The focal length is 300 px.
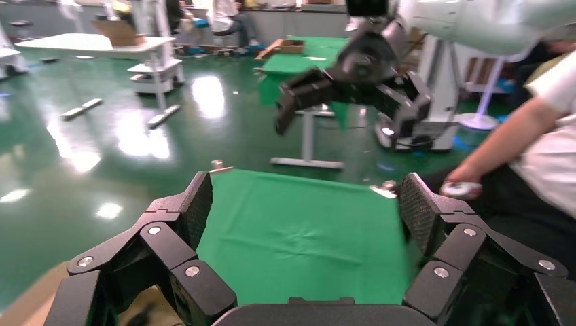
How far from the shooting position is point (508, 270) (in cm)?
9.4

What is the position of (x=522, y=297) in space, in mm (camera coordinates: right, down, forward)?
(72, 41, 91)

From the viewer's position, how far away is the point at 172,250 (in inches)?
3.74

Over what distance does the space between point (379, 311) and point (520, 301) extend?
0.182ft

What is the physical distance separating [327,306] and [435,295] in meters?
0.03

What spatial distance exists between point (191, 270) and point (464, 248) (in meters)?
0.09

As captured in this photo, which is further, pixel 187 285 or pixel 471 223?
pixel 471 223

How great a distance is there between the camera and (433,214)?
0.12 meters

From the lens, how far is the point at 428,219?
12.6 centimetres

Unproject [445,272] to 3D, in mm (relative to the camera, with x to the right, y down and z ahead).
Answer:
(45, 30, 84)

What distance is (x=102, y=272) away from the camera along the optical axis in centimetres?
8.9

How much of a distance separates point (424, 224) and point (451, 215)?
14 millimetres

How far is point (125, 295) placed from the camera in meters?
0.10

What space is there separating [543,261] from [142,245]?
0.436 feet

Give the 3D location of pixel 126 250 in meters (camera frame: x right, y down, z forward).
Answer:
(-0.056, 0.029, 0.101)

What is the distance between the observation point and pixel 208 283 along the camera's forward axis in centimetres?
8.2

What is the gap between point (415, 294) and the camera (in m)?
0.08

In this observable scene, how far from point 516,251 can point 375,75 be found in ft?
0.82

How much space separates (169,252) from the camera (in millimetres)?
94
